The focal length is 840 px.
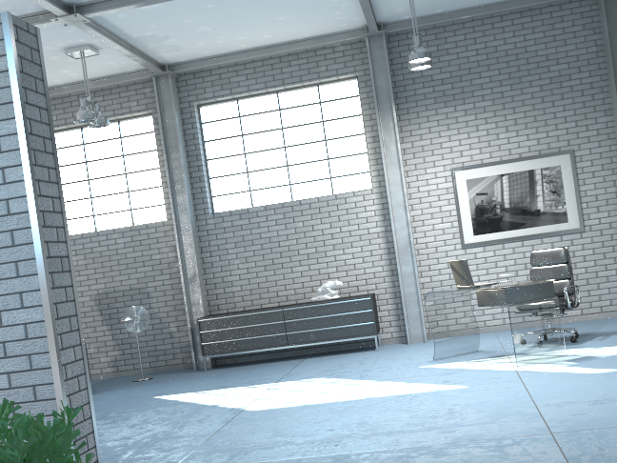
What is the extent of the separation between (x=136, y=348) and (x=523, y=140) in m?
5.74

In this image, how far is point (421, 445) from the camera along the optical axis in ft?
16.5

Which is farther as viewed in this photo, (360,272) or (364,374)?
(360,272)

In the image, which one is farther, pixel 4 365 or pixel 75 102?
pixel 75 102

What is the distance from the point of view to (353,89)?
1115cm

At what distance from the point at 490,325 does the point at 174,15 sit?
5319mm

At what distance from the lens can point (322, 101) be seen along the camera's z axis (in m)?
11.2

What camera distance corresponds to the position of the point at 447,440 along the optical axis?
507 cm

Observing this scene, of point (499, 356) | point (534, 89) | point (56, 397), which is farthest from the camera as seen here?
point (534, 89)

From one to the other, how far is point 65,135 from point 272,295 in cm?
371

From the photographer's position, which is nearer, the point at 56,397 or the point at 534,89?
the point at 56,397

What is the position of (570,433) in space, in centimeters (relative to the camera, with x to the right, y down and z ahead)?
(151, 116, 483)

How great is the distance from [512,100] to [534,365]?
13.9ft

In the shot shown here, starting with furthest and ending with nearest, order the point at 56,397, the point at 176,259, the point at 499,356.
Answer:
the point at 176,259 > the point at 499,356 > the point at 56,397

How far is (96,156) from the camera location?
11.7 meters

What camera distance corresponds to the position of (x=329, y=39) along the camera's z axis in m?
10.8

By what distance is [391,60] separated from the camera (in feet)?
35.7

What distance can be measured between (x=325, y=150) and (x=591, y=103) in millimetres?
3355

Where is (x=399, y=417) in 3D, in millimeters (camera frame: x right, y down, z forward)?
(647, 1326, 5968)

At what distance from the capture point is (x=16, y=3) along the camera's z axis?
8.06m

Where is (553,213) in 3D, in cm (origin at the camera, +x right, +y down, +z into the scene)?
(302, -21, 1052)

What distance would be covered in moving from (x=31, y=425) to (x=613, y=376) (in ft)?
21.1

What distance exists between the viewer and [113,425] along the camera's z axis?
290 inches
